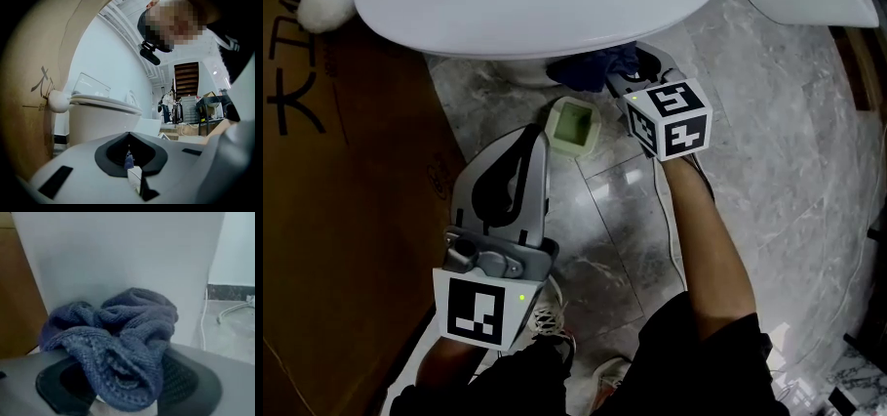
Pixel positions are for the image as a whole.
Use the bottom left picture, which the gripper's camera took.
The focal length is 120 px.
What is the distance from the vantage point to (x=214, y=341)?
0.356 metres

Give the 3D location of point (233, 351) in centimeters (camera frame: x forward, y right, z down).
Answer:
(30.6, 30.8, 12.8)

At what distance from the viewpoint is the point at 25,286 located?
0.919ft

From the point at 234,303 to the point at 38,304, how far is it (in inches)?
35.50

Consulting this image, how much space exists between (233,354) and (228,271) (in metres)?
0.468

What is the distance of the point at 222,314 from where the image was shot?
457mm

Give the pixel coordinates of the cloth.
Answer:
[119, 335]

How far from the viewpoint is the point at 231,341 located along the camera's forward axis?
1.121 ft

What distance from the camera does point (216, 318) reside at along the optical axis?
452mm

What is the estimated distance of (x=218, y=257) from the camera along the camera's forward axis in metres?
0.499

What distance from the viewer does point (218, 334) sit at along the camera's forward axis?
0.381m

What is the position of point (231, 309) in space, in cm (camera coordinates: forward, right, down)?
(48.4, 49.0, 0.4)

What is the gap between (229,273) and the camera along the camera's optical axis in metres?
0.519
